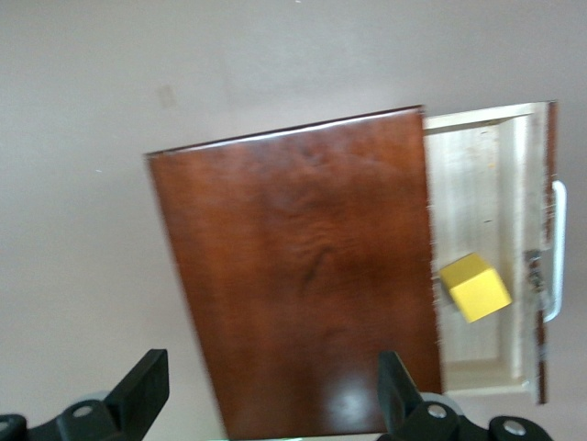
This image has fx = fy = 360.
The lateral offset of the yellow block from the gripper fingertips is 0.201 m right.
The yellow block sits 0.380 m from the camera.
